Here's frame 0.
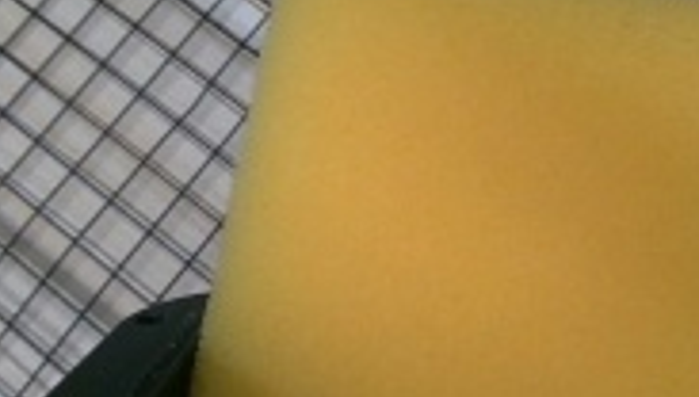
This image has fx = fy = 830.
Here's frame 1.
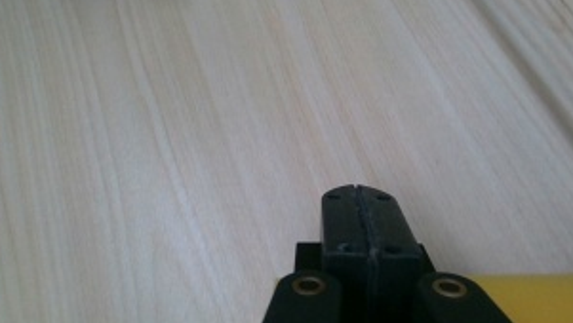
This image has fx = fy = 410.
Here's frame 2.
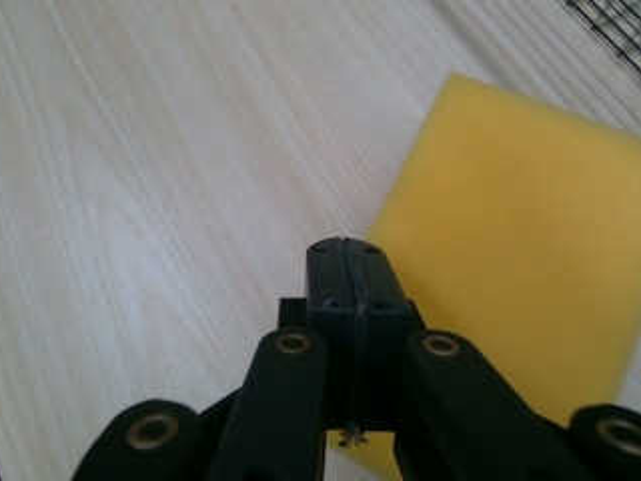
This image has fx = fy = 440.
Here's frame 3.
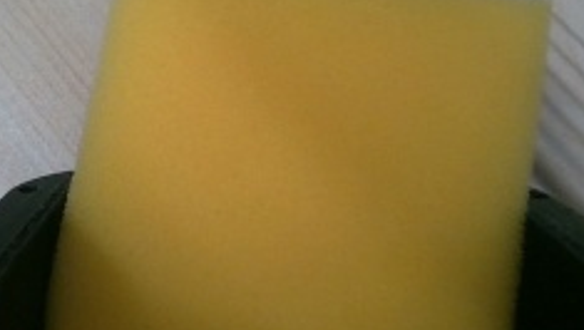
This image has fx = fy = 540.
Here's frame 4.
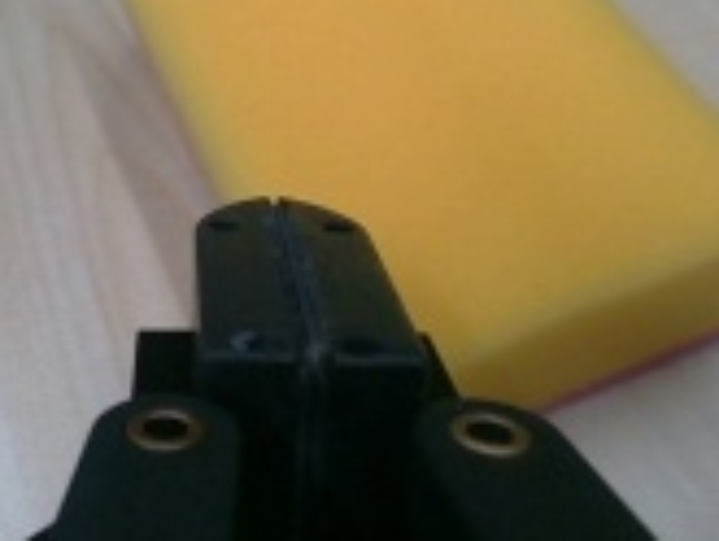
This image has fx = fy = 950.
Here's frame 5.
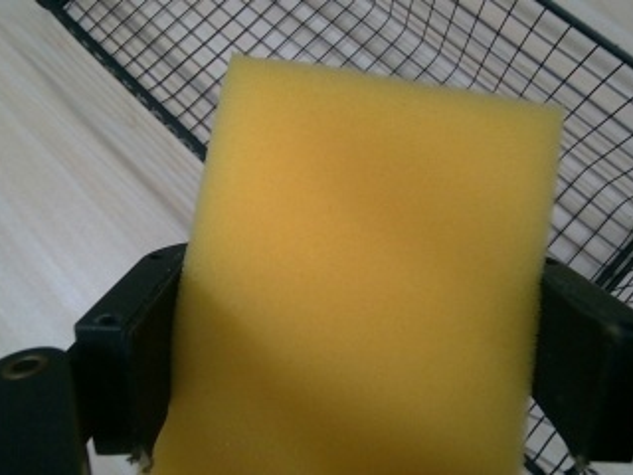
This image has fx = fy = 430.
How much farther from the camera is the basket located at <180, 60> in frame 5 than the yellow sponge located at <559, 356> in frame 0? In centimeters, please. 19.1cm.
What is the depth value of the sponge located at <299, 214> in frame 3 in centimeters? 8.0cm.
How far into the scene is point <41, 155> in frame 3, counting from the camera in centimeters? 10.8cm.
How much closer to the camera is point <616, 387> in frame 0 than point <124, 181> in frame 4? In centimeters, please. 10.9cm.
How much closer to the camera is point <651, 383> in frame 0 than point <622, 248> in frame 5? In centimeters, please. 15.8cm.
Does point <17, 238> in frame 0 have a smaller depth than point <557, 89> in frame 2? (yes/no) No.
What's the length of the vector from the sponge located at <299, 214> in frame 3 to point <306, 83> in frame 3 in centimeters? 2.0cm.
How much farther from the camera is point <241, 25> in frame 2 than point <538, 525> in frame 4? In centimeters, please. 11.0cm.
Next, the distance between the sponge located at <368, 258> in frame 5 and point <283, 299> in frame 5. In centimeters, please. 1.7cm.
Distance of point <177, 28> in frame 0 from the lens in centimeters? 22.4cm.
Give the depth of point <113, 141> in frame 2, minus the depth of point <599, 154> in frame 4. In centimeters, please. 2.3cm.
